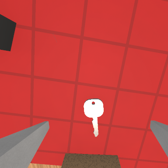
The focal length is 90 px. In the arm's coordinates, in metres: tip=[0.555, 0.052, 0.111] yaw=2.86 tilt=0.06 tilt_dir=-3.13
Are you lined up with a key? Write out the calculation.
Key: pixel (94, 111)
Where the gripper would land: (97, 114)
Error right in the picture: about -0.004 m
Error up in the picture: about 0.004 m
Picture right, in the arm's axes = (cos(yaw), sin(yaw)) = (cos(2.86), sin(2.86)) = (-0.961, 0.278)
Picture up, in the arm's axes = (-sin(yaw), cos(yaw)) = (-0.278, -0.961)
Move = error right * picture right + error up * picture up = -0.004 * (-0.961, 0.278) + 0.004 * (-0.278, -0.961) = (0.003, -0.005) m
Goal = tip + move = (0.555, 0.052) + (0.003, -0.005) = (0.558, 0.047) m
Distance to move = sqrt(0.003^2 + (-0.005)^2) = 0.006 m
Lined up (within 0.02 m)? 0.006 < 0.02, so yes
